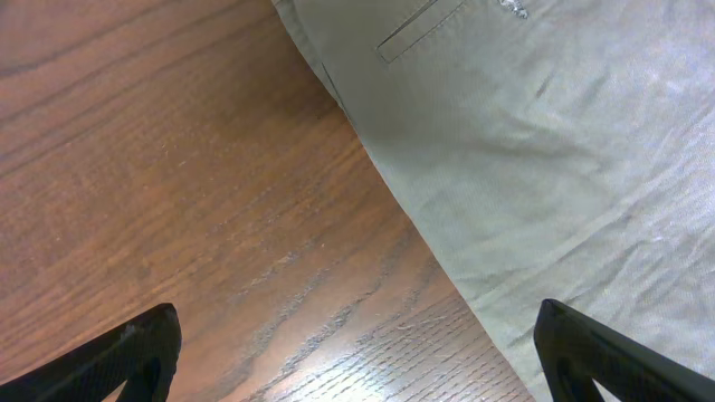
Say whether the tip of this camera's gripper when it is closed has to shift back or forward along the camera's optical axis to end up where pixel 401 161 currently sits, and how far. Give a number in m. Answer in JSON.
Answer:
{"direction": "forward", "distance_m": 0.098}

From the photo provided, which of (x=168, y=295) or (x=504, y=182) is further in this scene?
(x=168, y=295)

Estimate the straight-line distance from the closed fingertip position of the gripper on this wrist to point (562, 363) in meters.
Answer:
0.050

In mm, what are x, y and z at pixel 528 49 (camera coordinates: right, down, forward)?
(89, -77, 184)

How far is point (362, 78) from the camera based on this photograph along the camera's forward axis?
0.634 ft

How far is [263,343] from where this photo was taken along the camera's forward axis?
0.686 ft

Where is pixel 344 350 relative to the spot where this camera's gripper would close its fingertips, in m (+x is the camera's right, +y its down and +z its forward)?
(-0.005, 0.051, 0.112)

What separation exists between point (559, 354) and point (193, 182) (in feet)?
0.643

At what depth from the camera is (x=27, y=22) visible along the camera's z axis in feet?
0.702

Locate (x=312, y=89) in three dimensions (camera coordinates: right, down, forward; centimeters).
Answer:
(-2.4, -6.3, 20.9)

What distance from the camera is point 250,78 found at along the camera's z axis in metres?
0.210

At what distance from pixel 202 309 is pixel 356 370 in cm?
9.6

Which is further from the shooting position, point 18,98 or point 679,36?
point 18,98

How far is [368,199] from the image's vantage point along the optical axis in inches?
8.16

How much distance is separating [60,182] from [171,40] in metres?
0.107

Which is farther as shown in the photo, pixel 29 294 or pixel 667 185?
pixel 29 294

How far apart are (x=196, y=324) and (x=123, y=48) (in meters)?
0.169

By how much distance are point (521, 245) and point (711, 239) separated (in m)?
0.094

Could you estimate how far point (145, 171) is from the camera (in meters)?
0.212

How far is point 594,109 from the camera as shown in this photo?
183mm

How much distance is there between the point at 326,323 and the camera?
208mm

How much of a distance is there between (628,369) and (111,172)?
248 mm

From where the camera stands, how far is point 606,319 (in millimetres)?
185

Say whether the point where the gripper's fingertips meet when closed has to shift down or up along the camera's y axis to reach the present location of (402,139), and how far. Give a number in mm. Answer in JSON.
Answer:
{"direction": "up", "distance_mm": 67}

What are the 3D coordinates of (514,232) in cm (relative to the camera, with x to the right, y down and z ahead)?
(8.3, 1.7, 18.8)
